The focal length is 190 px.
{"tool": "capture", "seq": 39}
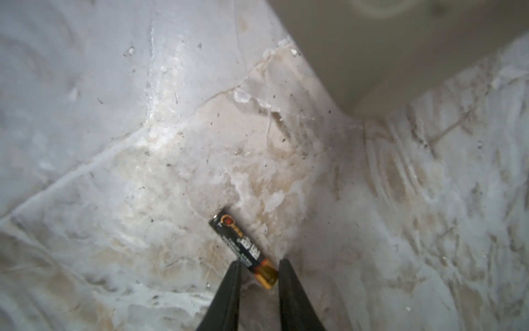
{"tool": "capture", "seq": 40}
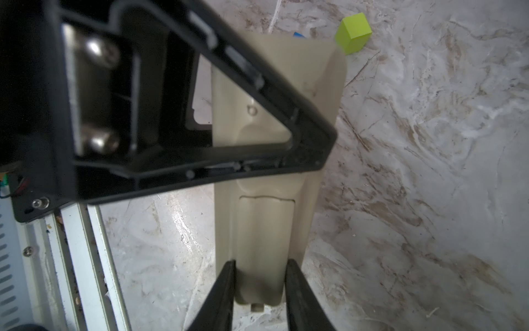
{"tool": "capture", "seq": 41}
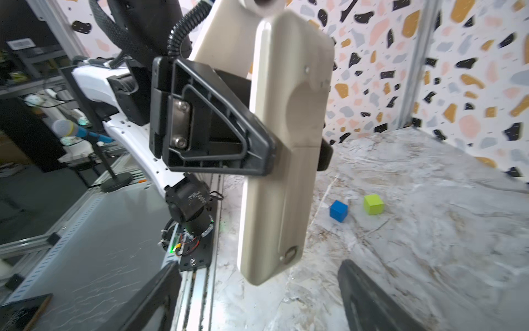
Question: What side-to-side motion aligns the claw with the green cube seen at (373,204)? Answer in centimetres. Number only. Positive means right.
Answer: 25.7

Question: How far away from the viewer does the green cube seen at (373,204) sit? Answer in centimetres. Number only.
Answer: 41.4

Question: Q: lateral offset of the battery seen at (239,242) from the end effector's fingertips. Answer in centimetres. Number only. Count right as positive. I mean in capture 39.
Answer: -1.0

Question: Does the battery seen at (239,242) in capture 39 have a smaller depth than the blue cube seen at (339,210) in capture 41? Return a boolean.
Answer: true

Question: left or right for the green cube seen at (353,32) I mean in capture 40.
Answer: right

